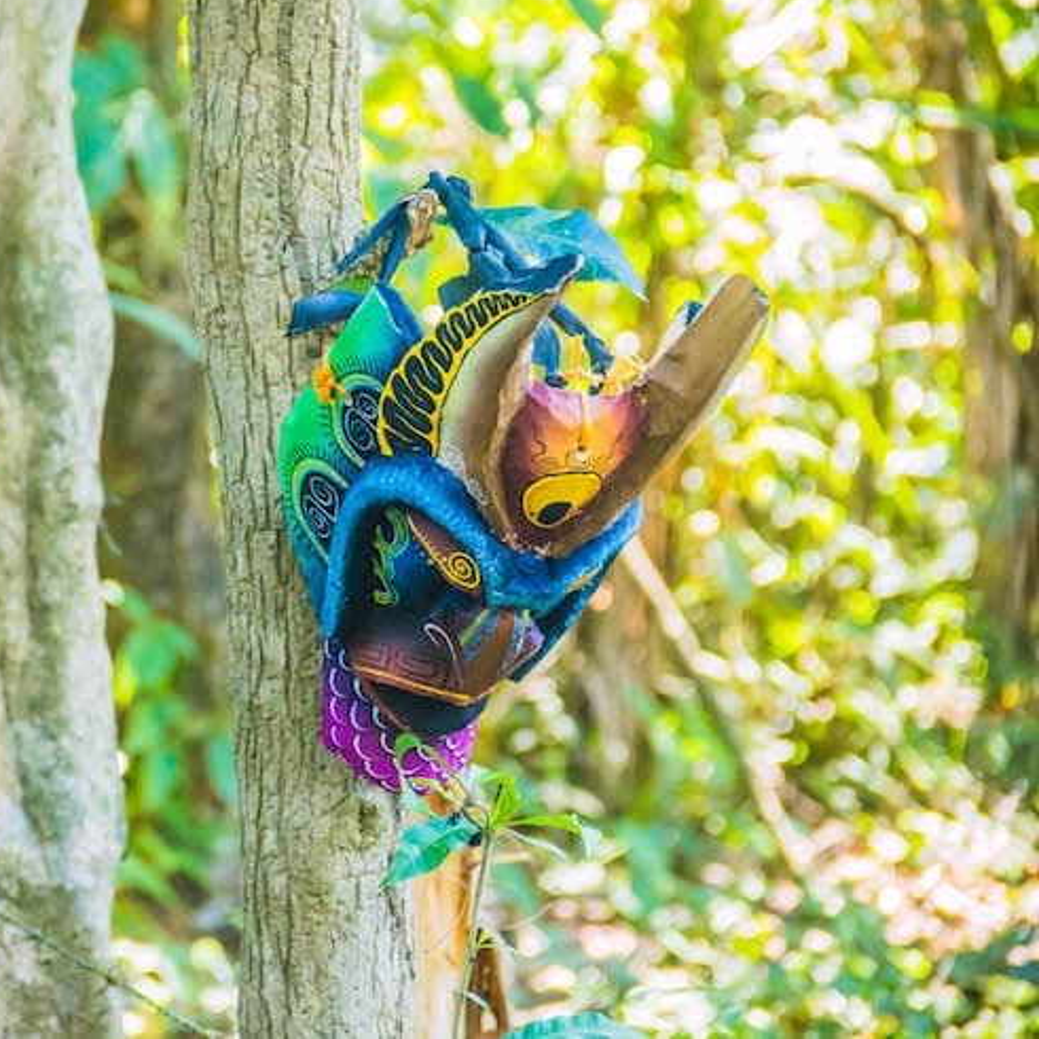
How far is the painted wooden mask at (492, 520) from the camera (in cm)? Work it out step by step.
Edges: (624, 253), (321, 738)
Real size ≈ 34.0 cm
Size in pixels = √((624 − 321)² + (738 − 253)²) = 572 px
Focal length ≈ 9130 px
Distance from the camera = focal length × real size / size in pixels = 9130 × 34.0 / 572 = 542.7 cm
